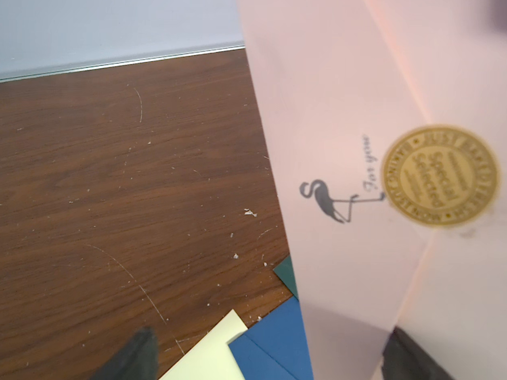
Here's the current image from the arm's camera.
Suppose the blue envelope at (271, 354) gets towed away from the gold seal. Which side of the blue envelope at (271, 354) is at the back, left or right?
Right

Pushing a blind up over this picture from the bottom, which disappears first: the blue envelope at (271, 354) or the gold seal?
The blue envelope

From the viewpoint of someone standing in front of the camera but facing away from the lens, on which side, left or right, does the blue envelope at (271, 354) sit relative to the cream envelope at (389, 40)?
Left

In a re-render with exponential distance fog, which would show stronger contrast, the gold seal or the blue envelope at (271, 354)?
The gold seal

If you stood in front of the camera, facing it, which way, right or left, would you turn your head to look straight at the gold seal?
Left

If the camera's view of one object were obstructed by the other after lining them up, which would be getting obstructed, the gold seal or the blue envelope at (271, 354)?
The blue envelope

